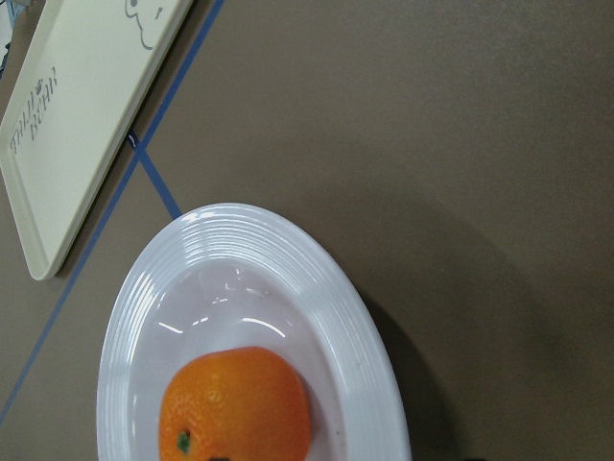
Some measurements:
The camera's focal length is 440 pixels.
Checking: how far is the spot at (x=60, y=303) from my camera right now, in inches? Approx. 16.7 inches.
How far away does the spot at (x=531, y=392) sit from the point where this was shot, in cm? Approx. 16.3 centimetres.
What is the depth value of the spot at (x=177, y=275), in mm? Approx. 261 millimetres.
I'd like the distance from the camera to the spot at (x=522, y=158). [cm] Approx. 17.4 centimetres.
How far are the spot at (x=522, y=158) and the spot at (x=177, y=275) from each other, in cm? Approx. 19.0 centimetres.
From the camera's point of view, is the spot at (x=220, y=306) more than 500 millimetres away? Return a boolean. False
